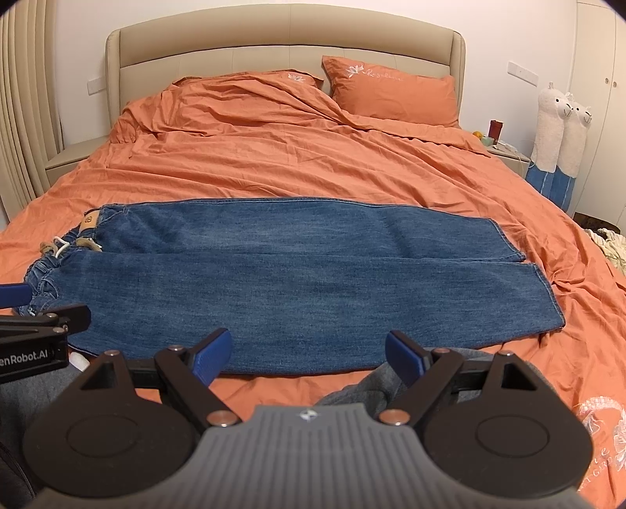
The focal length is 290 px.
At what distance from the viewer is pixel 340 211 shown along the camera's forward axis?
0.566 m

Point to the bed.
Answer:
(313, 165)

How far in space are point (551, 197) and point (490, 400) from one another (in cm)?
225.3

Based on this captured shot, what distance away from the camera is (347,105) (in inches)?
46.44

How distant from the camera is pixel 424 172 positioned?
73.8 centimetres

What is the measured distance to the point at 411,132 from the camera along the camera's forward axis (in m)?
1.063

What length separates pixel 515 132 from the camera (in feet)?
5.119

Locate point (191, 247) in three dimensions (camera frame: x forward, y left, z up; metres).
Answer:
(0.462, 0.197, 0.030)

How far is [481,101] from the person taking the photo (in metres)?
1.428

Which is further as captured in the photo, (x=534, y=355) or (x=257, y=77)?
(x=257, y=77)

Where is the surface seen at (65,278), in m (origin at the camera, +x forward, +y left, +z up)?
(0.365, 0.409, -0.021)

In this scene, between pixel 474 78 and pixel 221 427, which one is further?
pixel 474 78

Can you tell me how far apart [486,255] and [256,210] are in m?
0.461

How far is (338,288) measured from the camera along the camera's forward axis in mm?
407

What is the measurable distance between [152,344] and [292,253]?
257 millimetres

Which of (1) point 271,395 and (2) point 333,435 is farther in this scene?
(1) point 271,395

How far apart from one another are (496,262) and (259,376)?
0.459 m

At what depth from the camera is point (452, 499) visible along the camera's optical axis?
32 mm
